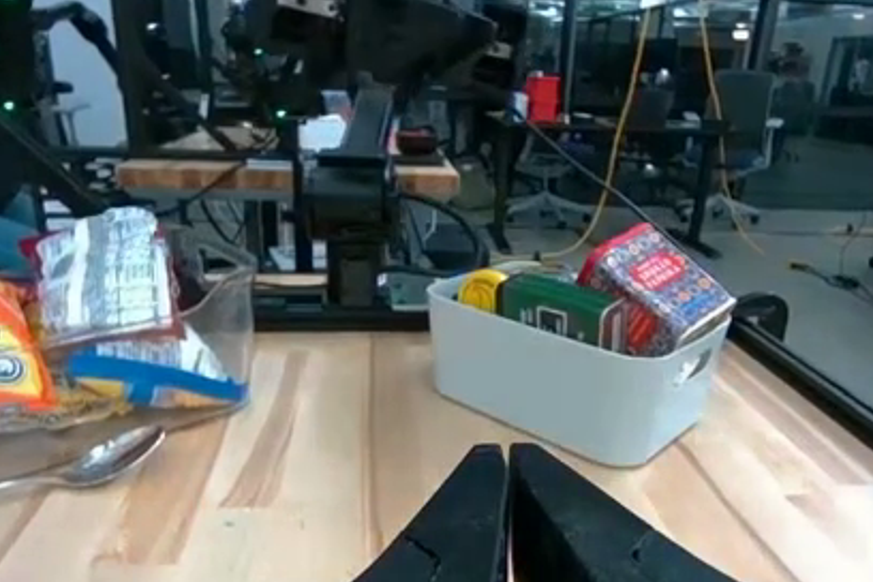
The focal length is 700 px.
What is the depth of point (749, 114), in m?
4.322
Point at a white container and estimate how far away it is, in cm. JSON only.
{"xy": [608, 403], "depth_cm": 43.9}
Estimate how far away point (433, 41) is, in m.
0.397
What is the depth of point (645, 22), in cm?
420.9
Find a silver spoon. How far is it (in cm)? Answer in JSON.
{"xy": [118, 454], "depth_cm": 42.8}
